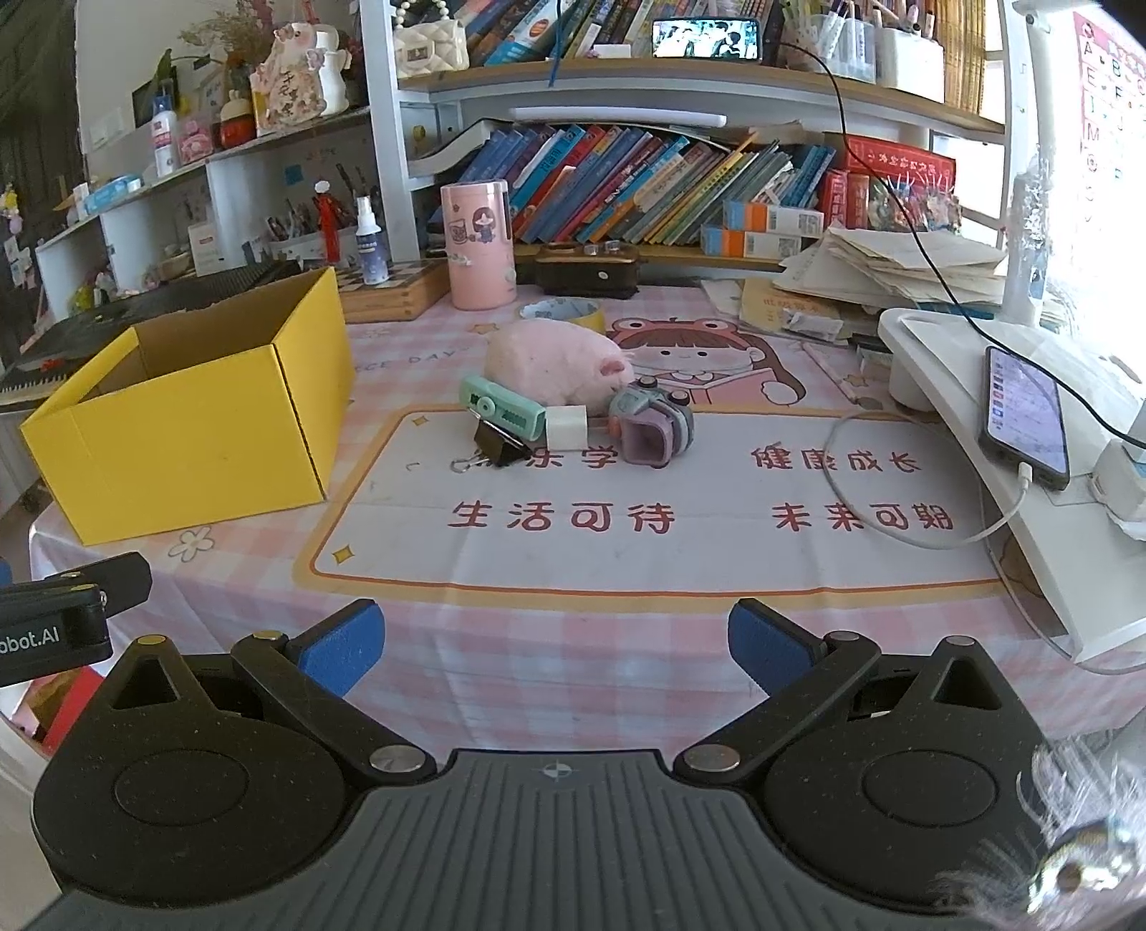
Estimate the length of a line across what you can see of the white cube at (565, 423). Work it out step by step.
Actual span: about 3.1 cm
Edges: (565, 406), (567, 451)
Apparent span = sqrt((567 - 565)^2 + (451 - 406)^2) = 45 px
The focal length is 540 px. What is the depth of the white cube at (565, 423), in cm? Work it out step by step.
Distance from the camera = focal length * actual span / apparent span = 540 * 3.1 / 45 = 37.2 cm
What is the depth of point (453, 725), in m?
0.300
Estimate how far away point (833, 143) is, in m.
0.642
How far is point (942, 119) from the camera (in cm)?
51.9
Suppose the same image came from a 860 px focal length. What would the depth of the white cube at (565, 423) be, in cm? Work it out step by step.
Distance from the camera = focal length * actual span / apparent span = 860 * 3.1 / 45 = 59.2 cm
